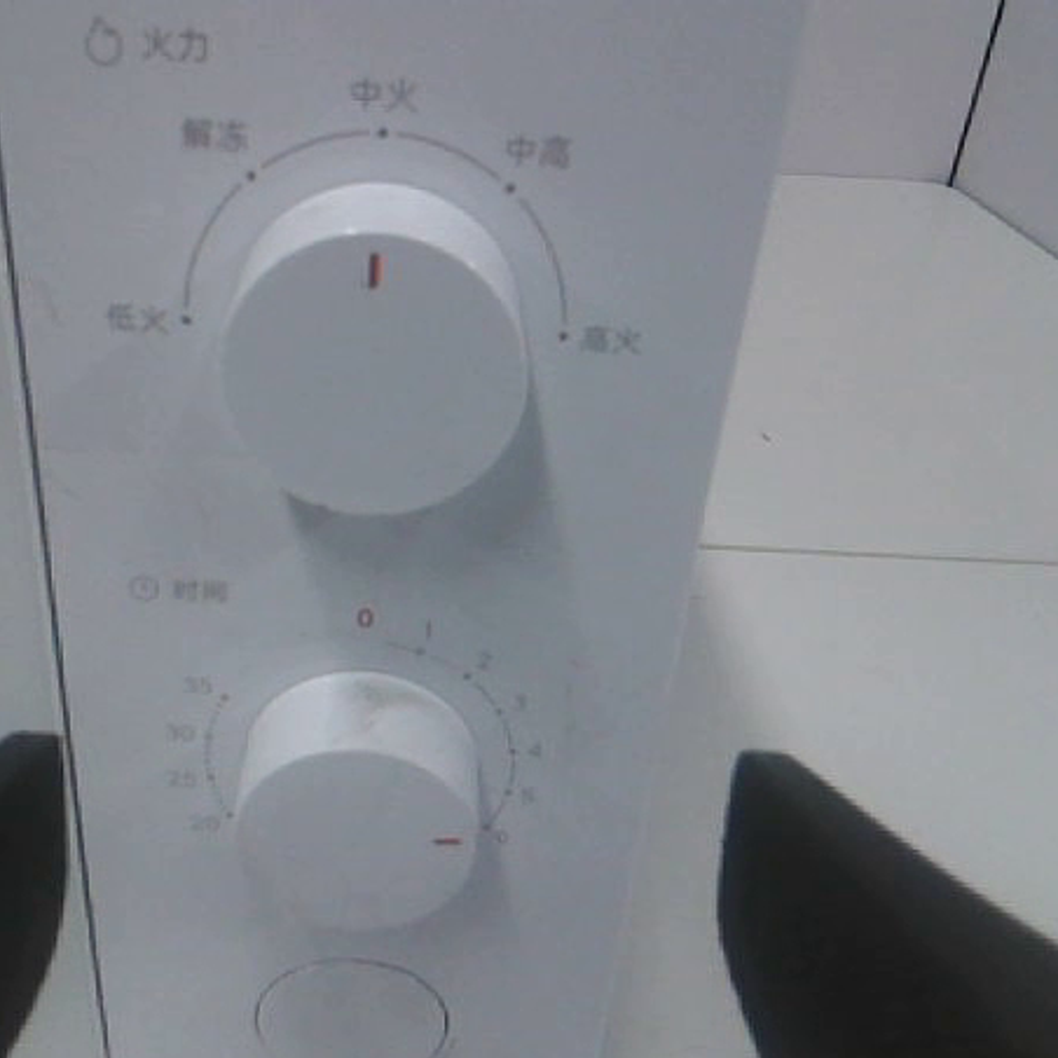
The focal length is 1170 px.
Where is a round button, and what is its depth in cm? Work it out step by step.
Pixel: (354, 1026)
Endpoints: (256, 1010), (445, 1039)
Span in the image = √((445 - 256)² + (1039 - 1010)²) = 191 px
Real span ≈ 3.5 cm
Depth = focal length × real span / span in the image = 1170 × 3.5 / 191 = 21.4 cm
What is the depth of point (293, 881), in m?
0.176
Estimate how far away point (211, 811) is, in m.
0.188
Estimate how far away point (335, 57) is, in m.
0.133
